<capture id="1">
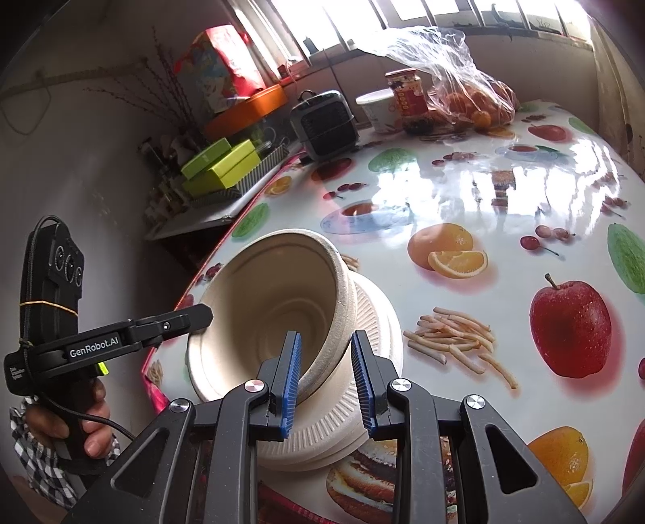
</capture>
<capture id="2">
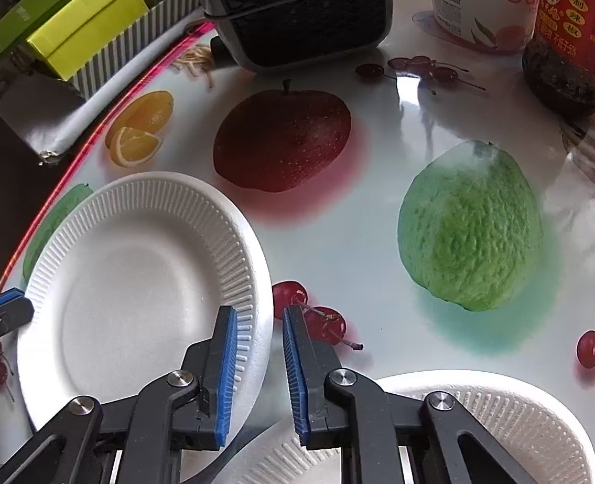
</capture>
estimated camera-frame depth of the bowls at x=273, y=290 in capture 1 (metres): 0.200
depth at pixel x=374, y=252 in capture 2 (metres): 0.141
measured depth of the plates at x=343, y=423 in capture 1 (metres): 0.122
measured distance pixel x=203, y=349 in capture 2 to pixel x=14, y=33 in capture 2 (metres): 0.427
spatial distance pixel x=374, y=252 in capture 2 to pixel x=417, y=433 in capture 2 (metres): 0.086
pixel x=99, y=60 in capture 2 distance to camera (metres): 0.263
